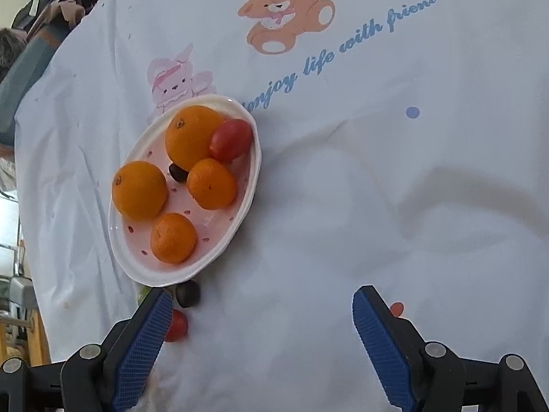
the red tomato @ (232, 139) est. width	4 centimetres.
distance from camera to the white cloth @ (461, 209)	16 centimetres.
